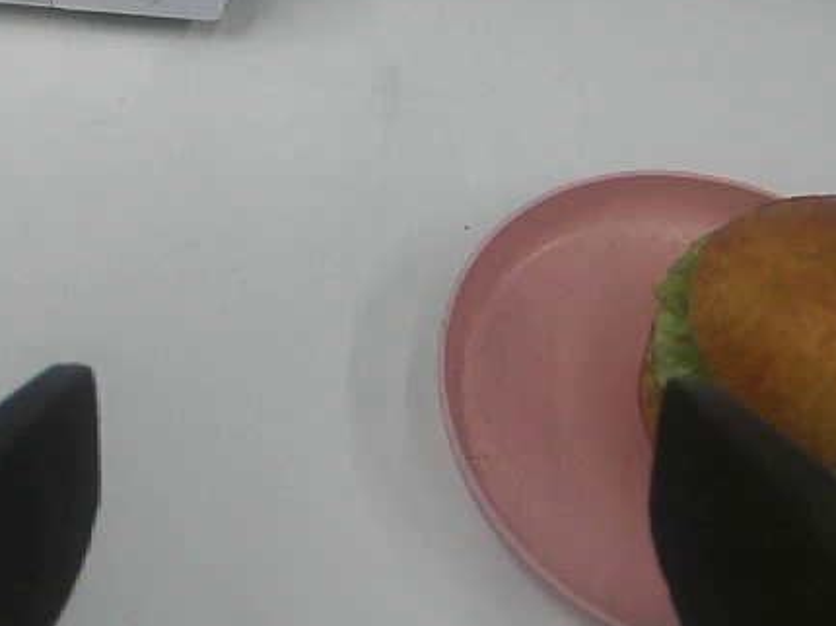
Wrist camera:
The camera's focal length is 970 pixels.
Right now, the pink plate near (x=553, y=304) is 29 cm from the gripper tips.
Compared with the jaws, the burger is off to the right.
